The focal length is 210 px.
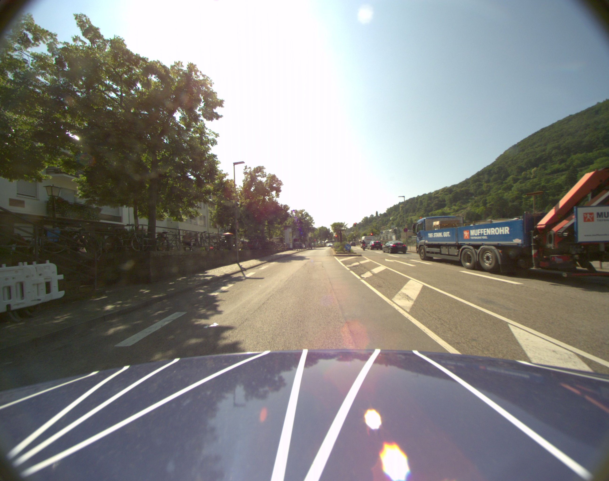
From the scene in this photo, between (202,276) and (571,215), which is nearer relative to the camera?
(571,215)

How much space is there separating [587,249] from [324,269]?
951 cm

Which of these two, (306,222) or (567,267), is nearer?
(567,267)

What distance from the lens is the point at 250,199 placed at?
2399 cm

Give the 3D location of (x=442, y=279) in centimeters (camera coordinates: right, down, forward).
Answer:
(554, 147, 868)

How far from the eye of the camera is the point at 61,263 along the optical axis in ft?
21.5

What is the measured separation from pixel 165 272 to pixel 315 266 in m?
8.25

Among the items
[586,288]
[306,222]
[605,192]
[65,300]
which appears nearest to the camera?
[65,300]

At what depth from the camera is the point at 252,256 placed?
18406mm

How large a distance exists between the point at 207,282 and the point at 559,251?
11.4 m

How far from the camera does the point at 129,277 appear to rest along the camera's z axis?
7.97 m

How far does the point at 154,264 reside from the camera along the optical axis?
26.8ft

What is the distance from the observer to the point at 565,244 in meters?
6.11

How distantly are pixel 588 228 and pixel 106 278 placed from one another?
15.1 metres

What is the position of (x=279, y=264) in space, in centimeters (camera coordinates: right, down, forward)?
(-192, 155, 1547)

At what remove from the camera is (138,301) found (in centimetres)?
596

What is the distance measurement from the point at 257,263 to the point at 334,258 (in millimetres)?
6917

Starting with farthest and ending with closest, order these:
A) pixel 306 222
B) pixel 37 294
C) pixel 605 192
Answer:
pixel 306 222 → pixel 605 192 → pixel 37 294

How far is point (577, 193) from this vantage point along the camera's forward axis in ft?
21.0

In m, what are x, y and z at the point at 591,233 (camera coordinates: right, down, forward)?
(7.67, -0.25, 5.73)

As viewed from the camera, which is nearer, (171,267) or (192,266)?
(171,267)

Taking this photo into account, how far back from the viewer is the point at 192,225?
36668 mm

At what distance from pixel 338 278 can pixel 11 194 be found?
2129cm
